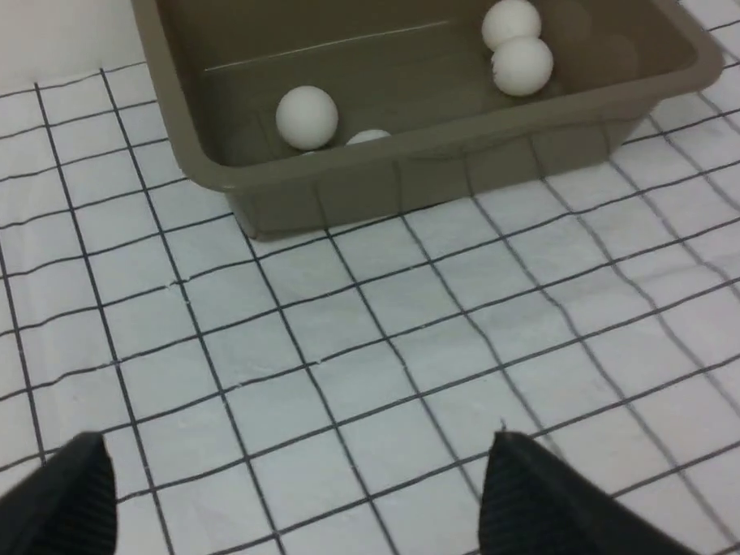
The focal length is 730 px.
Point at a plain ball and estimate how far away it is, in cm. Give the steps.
Pixel: (307, 112)
Endpoints: (275, 118), (337, 118)
Apparent span = 337 - 275 = 62 px
Actual span ~ 4.0 cm
Depth = focal length * actual span / apparent span = 730 * 4.0 / 62 = 47.1 cm
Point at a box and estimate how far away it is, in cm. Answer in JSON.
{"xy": [390, 53], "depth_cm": 53.3}
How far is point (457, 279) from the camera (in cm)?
42.5
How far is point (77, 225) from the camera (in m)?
0.452
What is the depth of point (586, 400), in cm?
38.0
